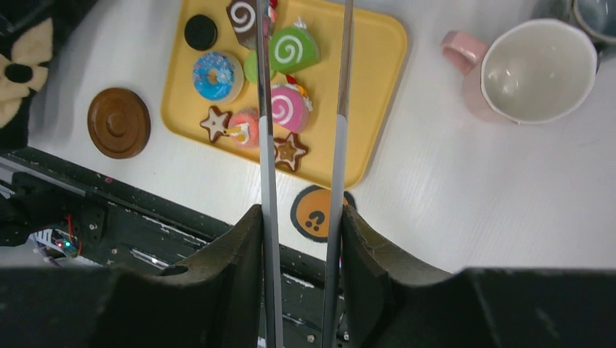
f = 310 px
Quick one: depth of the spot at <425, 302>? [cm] That's 4.7 cm.
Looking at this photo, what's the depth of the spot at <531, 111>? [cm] Estimated at 30.0 cm.
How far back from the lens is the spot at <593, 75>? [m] Roughly 0.244 m.
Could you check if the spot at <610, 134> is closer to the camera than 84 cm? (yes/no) yes
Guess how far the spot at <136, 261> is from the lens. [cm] Looks like 51.1 cm.
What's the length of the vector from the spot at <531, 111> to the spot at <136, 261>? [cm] It comes to 57.6 cm.
